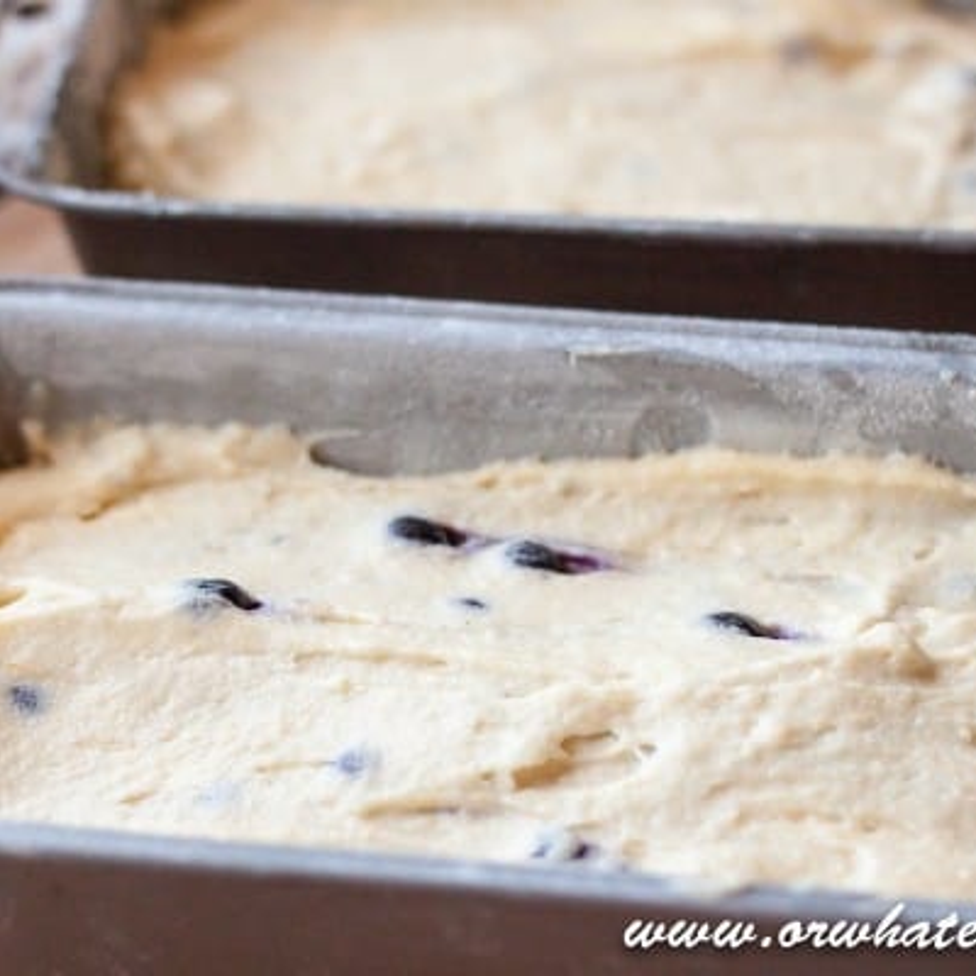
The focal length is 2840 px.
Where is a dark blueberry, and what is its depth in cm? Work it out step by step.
Position in the image: (552, 559)
Endpoints: (506, 550), (608, 567)
Size in pixels = sqrt((608 - 506)**2 + (567 - 550)**2) = 103 px
Actual size ~ 1.7 cm
Distance = focal length * actual size / size in pixels = 2840 * 1.7 / 103 = 46.9 cm
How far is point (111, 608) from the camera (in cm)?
45.0
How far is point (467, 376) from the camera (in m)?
0.475
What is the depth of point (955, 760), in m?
0.425
